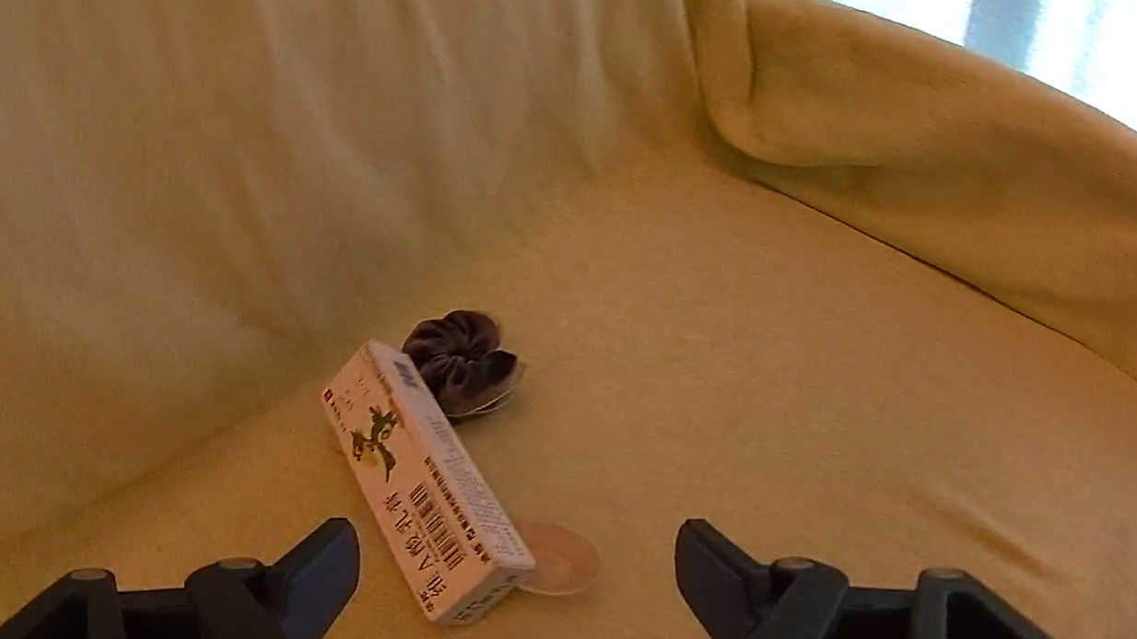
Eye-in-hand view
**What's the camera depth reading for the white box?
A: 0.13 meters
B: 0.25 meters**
B

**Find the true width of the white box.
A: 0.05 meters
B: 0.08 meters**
A

